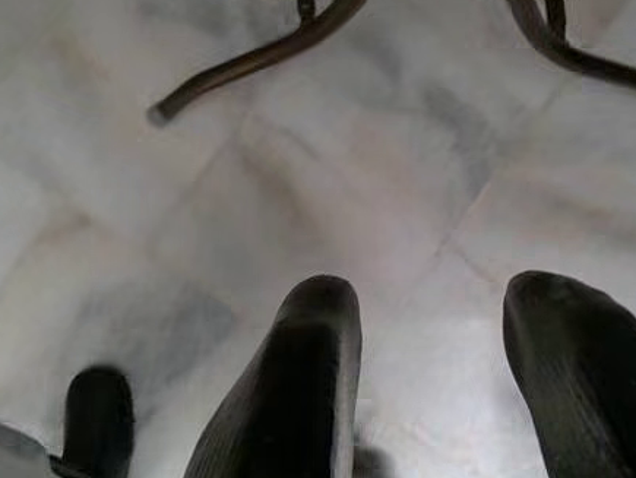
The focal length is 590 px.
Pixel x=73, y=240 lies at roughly 0.697 m from the camera.
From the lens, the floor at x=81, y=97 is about 0.740 m away.
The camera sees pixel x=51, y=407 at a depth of 0.662 m.
